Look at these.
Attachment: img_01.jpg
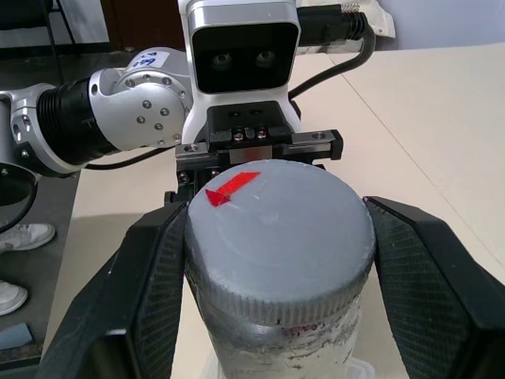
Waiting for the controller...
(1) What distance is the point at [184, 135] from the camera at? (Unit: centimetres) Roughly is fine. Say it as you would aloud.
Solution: twenty centimetres
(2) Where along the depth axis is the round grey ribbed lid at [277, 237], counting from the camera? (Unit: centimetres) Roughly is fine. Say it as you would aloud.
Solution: nine centimetres
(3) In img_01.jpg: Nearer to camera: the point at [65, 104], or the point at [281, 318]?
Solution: the point at [281, 318]
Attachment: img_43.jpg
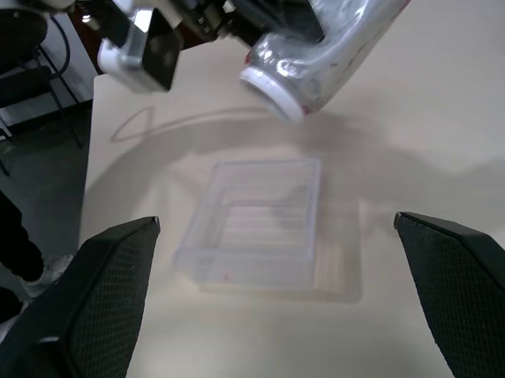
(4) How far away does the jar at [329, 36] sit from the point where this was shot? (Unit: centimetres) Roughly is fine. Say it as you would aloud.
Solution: seventeen centimetres
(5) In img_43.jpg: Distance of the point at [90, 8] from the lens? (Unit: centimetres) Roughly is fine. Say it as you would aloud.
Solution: twenty centimetres
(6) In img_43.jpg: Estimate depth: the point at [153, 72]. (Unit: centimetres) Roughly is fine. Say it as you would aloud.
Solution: twenty-two centimetres
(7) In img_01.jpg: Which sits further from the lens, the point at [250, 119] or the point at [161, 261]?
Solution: the point at [250, 119]
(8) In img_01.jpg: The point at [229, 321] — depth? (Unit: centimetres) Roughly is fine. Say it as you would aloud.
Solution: nine centimetres
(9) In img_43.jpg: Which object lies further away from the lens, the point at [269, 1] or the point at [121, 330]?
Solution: the point at [269, 1]
